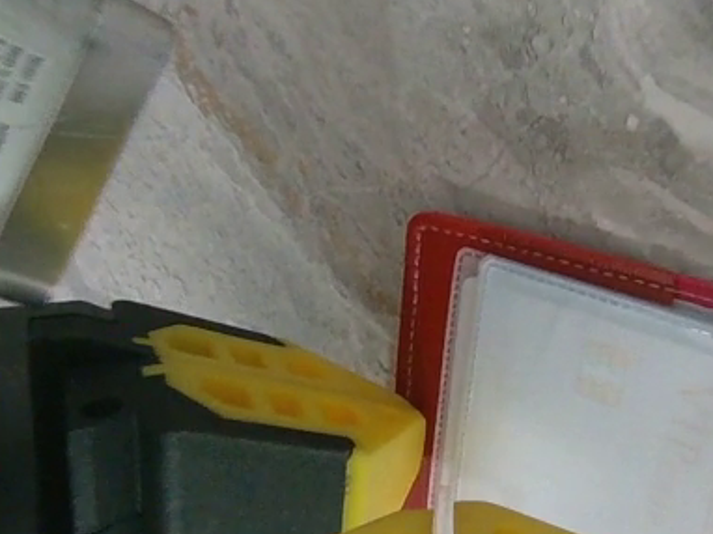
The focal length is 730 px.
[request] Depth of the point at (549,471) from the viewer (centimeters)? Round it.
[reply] 14 cm.
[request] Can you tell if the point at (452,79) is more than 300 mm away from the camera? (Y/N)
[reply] N.
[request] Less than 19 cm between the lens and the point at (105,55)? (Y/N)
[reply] Y.
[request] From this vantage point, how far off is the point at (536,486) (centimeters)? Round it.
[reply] 15 cm.
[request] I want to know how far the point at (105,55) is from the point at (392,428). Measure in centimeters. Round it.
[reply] 9 cm.
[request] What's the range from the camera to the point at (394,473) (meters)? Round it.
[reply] 0.15 m.
